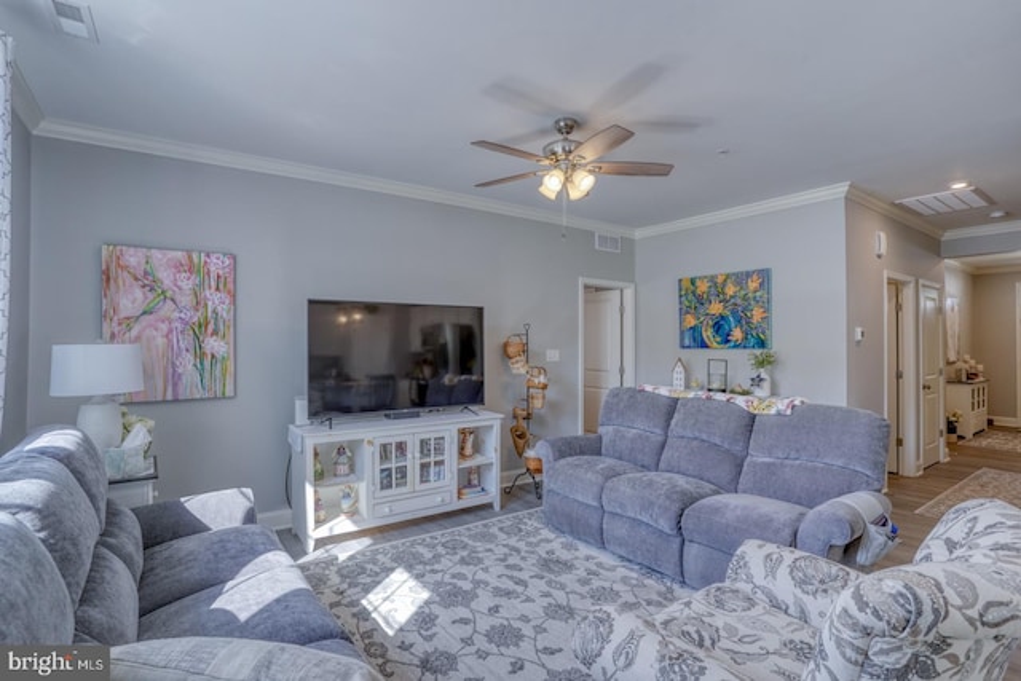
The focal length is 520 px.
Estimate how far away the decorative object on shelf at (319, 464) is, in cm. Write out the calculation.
Edge pixels: (316, 446), (318, 482)
Actual size: about 24.8 cm
Size in pixels = sqrt((318 - 316)^2 + (482 - 446)^2) = 36 px
Distance = focal length * actual size / size in pixels = 520 * 24.8 / 36 = 358.2 cm
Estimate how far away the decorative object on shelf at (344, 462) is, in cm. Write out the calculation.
Edge pixels: (343, 444), (343, 477)
Actual size: about 23.0 cm
Size in pixels = 477 - 444 = 33 px
Distance = focal length * actual size / size in pixels = 520 * 23.0 / 33 = 362.4 cm
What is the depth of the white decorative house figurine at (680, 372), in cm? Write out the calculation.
Edge pixels: (679, 357), (679, 390)
Actual size: about 32.3 cm
Size in pixels = 390 - 357 = 33 px
Distance = focal length * actual size / size in pixels = 520 * 32.3 / 33 = 509.0 cm
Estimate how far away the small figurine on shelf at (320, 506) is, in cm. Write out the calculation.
Edge pixels: (318, 489), (318, 522)
Actual size: about 21.6 cm
Size in pixels = 522 - 489 = 33 px
Distance = focal length * actual size / size in pixels = 520 * 21.6 / 33 = 340.4 cm
